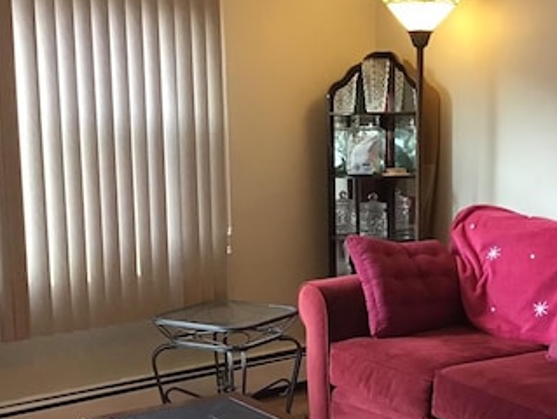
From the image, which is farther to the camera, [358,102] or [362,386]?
[358,102]

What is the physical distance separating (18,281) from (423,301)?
1.52m

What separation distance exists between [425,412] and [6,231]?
66.7 inches

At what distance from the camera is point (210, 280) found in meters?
4.36

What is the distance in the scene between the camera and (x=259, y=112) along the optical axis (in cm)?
455

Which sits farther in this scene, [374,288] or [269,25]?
[269,25]

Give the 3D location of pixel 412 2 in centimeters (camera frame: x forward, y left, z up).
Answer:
(415, -55, 84)

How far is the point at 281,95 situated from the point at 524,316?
1.61 meters

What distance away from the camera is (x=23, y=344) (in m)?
4.04

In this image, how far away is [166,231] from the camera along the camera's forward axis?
4.24m

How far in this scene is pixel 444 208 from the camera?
4.56 m

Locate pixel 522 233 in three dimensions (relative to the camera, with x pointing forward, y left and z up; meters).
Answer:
(3.75, -0.92, -0.09)

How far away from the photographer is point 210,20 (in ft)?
14.0

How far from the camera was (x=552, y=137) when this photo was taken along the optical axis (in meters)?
3.97

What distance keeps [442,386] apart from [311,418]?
88cm

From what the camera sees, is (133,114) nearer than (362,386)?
No

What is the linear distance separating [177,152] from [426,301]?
122 cm

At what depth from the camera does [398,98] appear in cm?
448

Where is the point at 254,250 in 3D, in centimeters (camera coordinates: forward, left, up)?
(459, 11, -19)

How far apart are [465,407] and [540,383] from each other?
0.79ft

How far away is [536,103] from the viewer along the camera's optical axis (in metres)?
4.04
